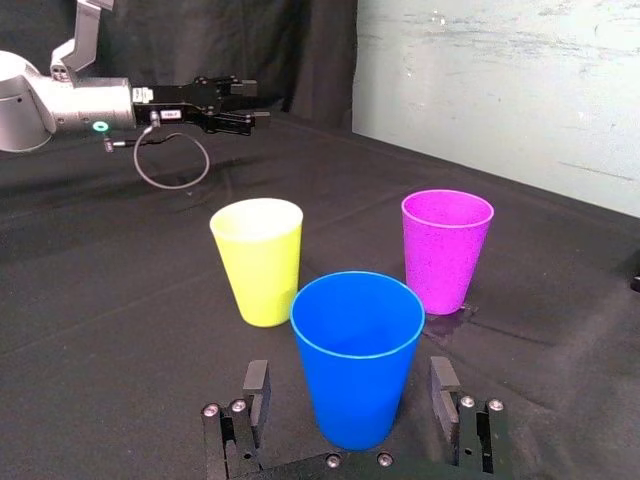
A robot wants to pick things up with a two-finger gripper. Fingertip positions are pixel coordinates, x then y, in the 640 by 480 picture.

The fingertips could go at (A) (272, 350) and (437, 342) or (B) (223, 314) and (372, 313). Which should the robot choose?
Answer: A

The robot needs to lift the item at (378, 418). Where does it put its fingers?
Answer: [[274, 347], [439, 354]]

